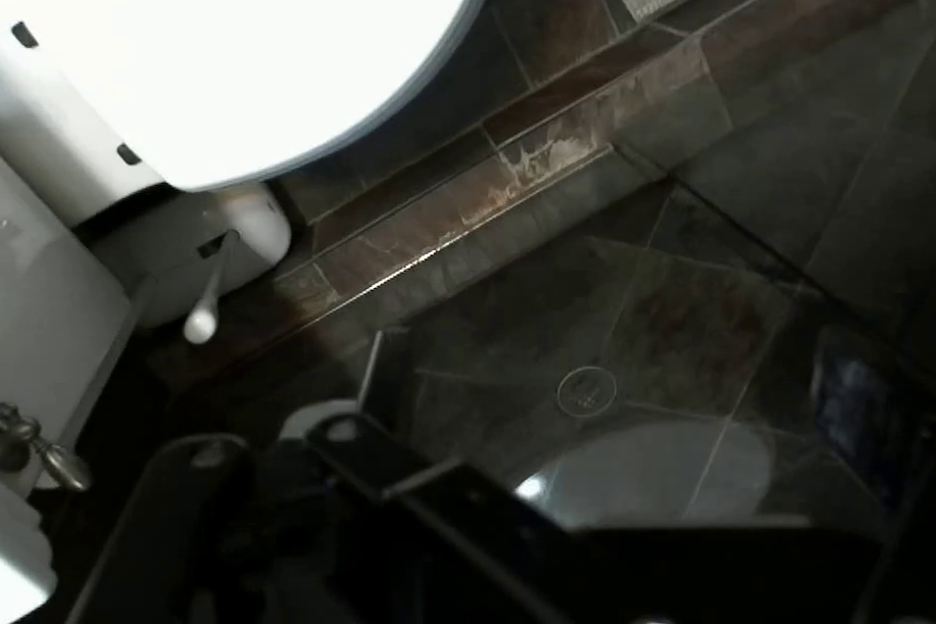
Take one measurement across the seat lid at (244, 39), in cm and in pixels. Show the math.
True span ≈ 38.2 cm
Endpoints: (38, 39), (455, 39)
Apparent span = 455 - 38 = 417 px
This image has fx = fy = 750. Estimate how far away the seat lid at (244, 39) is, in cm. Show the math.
Depth = focal length · true span / apparent span = 750 · 38.2 / 417 = 68.7 cm
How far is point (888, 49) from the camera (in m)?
1.111
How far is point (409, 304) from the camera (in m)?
1.109
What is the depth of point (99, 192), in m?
0.792
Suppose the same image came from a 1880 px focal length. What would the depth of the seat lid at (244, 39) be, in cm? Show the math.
Depth = focal length · true span / apparent span = 1880 · 38.2 / 417 = 172.2 cm
